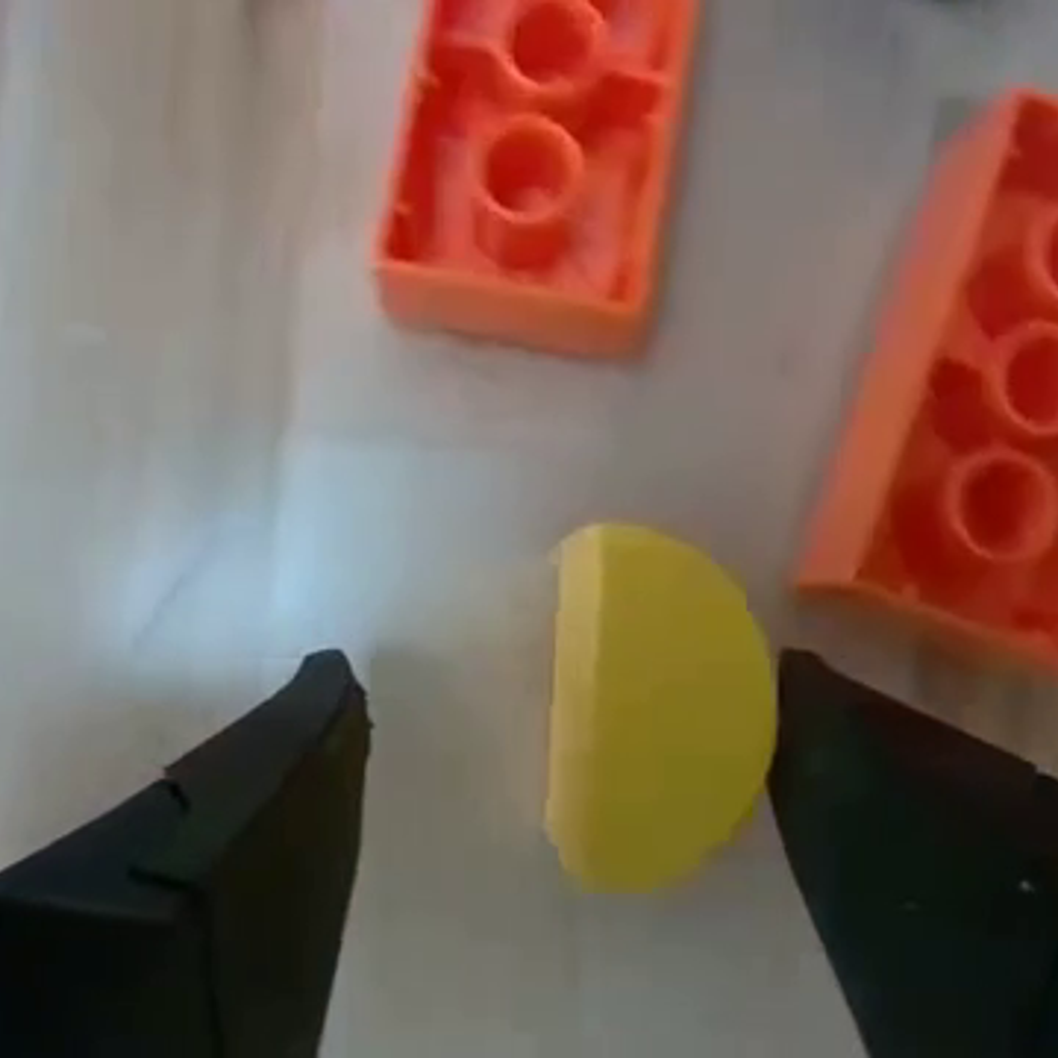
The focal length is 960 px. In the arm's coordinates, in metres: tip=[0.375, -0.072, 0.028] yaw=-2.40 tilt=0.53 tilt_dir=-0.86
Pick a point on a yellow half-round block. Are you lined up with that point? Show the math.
Yellow half-round block: at (662, 715)
Where the gripper would land: (560, 703)
Gap right in the image ≈ 0.009 m
Gap up in the image ≈ 0.000 m
Image right, in the arm's axes = (cos(yaw), sin(yaw)) = (cos(-2.40), sin(-2.40)) = (-0.737, -0.675)
Image up, in the arm's axes = (-sin(yaw), cos(yaw)) = (0.675, -0.737)
Move = gap right * image right + gap up * image up = 0.009 * (-0.737, -0.675) + 0.000 * (0.675, -0.737) = (-0.007, -0.006) m
Goal = tip + move = (0.375, -0.072) + (-0.007, -0.006) = (0.368, -0.078) m
Distance to move = sqrt((-0.007)^2 + (-0.006)^2) = 0.009 m
Lined up (within 0.02 m)? 0.009 < 0.02, so yes
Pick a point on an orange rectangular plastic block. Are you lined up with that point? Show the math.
Orange rectangular plastic block: at (1047, 324)
Where the gripper would land: (560, 703)
Gap right in the image ≈ 0.057 m
Gap up in the image ≈ 0.044 m
Image right, in the arm's axes = (cos(yaw), sin(yaw)) = (cos(-2.40), sin(-2.40)) = (-0.737, -0.675)
Image up, in the arm's axes = (-sin(yaw), cos(yaw)) = (0.675, -0.737)
Move = gap right * image right + gap up * image up = 0.057 * (-0.737, -0.675) + 0.044 * (0.675, -0.737) = (-0.012, -0.071) m
Goal = tip + move = (0.375, -0.072) + (-0.012, -0.071) = (0.363, -0.143) m
Distance to move = sqrt((-0.012)^2 + (-0.071)^2) = 0.072 m
Lined up (within 0.02 m)? 0.072 >= 0.02, so no
